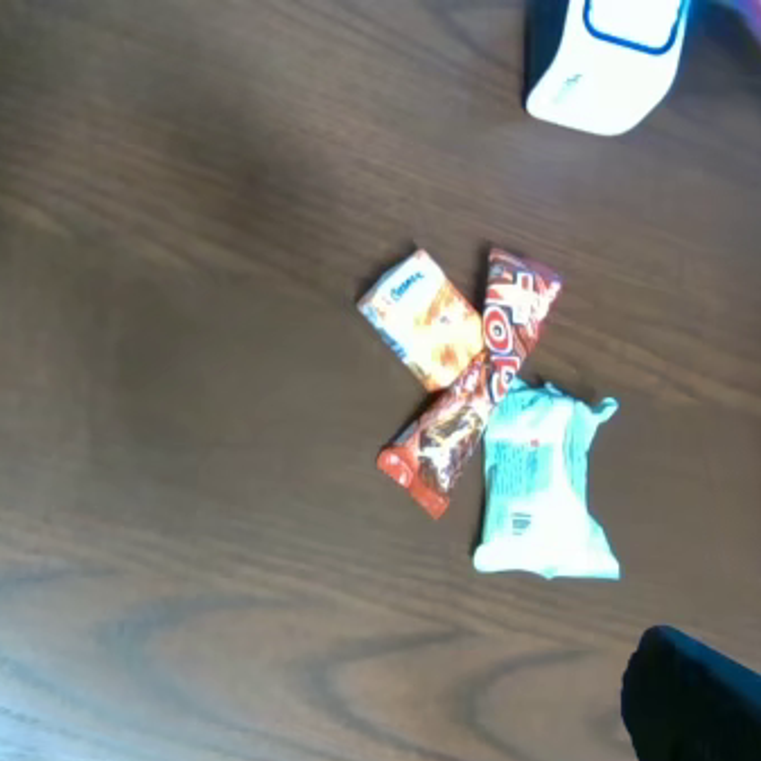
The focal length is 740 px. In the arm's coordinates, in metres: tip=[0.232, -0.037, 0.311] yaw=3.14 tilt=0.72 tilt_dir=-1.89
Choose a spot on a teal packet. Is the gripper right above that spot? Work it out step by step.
Teal packet: at (543, 538)
Going straight down, the gripper lands at: (115, 593)
Gap right in the image ≈ 0.258 m
Gap up in the image ≈ 0.034 m
Image right, in the arm's axes = (cos(yaw), sin(yaw)) = (cos(3.14), sin(3.14)) = (-1.000, 0.002)
Image up, in the arm's axes = (-sin(yaw), cos(yaw)) = (-0.002, -1.000)
Move = gap right · image right + gap up · image up = 0.258 · (-1.000, 0.002) + 0.034 · (-0.002, -1.000) = (-0.258, -0.033) m
New position = tip + move = (0.232, -0.037) + (-0.258, -0.033) = (-0.026, -0.070) m
Length of the move = √((-0.258)² + (-0.033)²) = 0.260 m
Lined up (within 0.02 m)? 0.260 ≥ 0.02, so no
